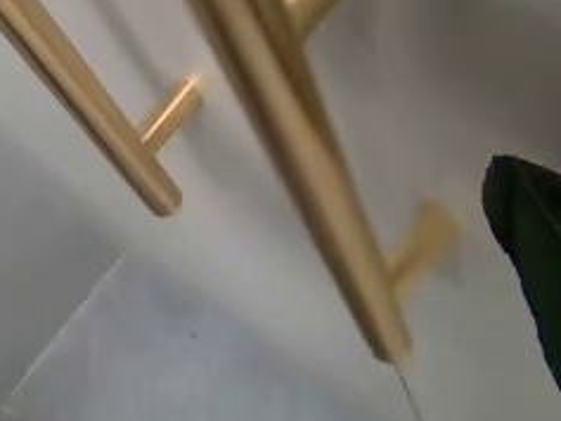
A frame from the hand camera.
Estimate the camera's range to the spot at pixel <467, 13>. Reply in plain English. 13.8cm or so.
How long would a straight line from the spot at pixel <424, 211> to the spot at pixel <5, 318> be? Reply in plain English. 63.6cm
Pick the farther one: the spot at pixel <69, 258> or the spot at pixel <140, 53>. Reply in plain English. The spot at pixel <69, 258> lies farther out.
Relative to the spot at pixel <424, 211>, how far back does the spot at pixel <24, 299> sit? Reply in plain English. 54.8cm.
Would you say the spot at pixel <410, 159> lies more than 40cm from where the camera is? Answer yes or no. No.
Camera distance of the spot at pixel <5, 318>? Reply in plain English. Close to 76.0cm.
